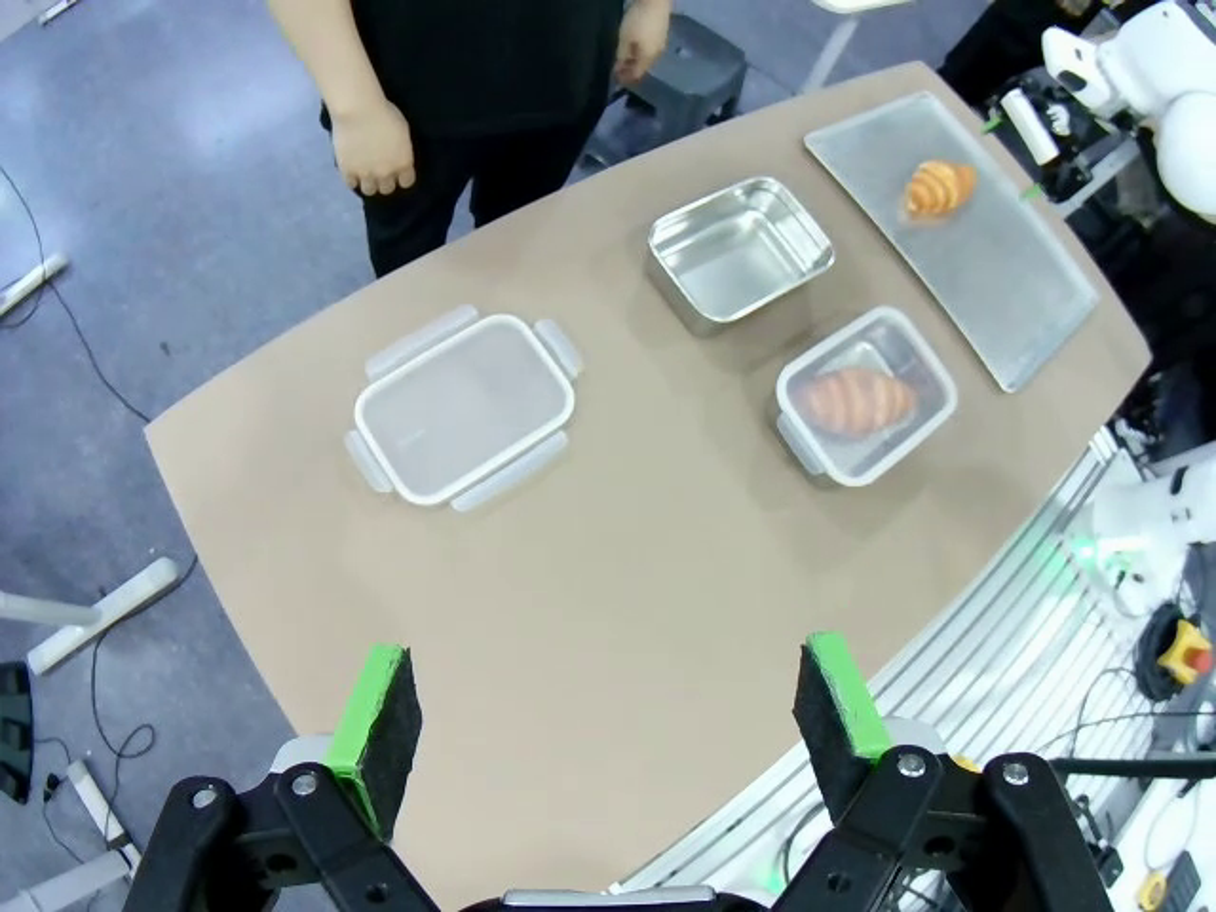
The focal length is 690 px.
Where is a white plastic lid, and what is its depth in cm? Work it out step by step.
Pixel: (462, 405)
Endpoints: (380, 461), (549, 355)
Span in the image = sqrt((549 - 380)**2 + (461 - 355)**2) = 199 px
True span ~ 18.6 cm
Distance from the camera = focal length * true span / span in the image = 690 * 18.6 / 199 = 64.5 cm
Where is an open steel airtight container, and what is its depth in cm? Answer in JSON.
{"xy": [741, 249], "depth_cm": 72.4}
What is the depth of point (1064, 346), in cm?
78.4
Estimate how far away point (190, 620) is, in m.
1.326
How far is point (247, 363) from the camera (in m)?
0.602
